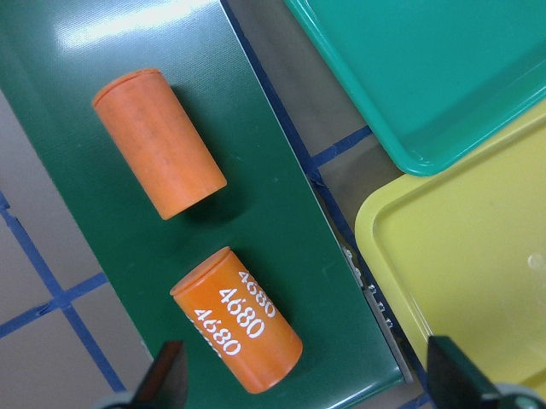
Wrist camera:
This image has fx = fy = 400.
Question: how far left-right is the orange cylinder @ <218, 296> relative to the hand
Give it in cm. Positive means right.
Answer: -4.5

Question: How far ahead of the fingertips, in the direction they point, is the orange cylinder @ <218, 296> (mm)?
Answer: 71

